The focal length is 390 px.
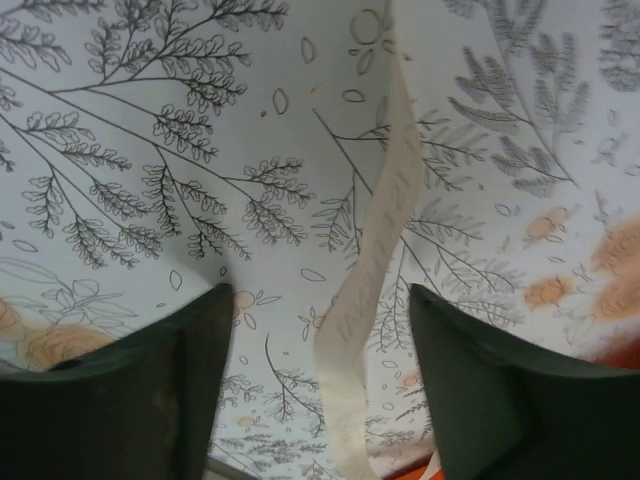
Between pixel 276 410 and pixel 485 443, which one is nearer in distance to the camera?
pixel 485 443

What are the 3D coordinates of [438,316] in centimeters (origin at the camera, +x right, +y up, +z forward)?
(3.3, -2.1, 10.6)

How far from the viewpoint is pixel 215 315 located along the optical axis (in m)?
0.121

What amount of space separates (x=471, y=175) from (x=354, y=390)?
0.135 metres

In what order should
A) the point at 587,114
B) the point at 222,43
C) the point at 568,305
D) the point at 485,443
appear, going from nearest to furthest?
the point at 485,443, the point at 222,43, the point at 587,114, the point at 568,305

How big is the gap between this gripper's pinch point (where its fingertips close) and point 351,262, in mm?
17

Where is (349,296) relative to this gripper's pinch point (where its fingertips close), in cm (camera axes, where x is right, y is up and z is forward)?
(1.3, -0.5, 1.5)

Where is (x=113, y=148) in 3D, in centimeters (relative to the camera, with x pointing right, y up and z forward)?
(-5.7, 2.6, 11.0)

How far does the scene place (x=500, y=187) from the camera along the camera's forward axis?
14.1 centimetres

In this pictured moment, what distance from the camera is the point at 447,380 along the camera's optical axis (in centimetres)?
9.8

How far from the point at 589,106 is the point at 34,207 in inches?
6.98

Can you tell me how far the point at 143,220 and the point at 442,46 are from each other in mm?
104

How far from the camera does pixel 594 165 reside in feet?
0.462

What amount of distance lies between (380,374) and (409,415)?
58 millimetres

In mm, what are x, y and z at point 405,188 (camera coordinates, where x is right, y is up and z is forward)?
(31, 18, 135)

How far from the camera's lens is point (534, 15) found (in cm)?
10.5

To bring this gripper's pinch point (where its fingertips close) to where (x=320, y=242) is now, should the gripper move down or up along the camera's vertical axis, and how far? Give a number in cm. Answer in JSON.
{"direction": "up", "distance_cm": 1.8}

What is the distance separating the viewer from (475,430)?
3.16 inches

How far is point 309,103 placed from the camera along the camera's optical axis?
0.364 feet

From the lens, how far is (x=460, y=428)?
89mm

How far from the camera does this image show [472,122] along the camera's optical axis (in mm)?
123

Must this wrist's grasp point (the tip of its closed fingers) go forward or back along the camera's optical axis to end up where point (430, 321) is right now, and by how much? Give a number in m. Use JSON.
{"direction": "back", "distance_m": 0.039}

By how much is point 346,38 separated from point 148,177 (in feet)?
0.227

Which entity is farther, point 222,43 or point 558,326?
point 558,326

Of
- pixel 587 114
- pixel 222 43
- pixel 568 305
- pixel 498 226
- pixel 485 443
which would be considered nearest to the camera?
pixel 485 443

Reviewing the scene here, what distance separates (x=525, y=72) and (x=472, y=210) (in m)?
0.049

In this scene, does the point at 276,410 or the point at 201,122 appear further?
the point at 276,410
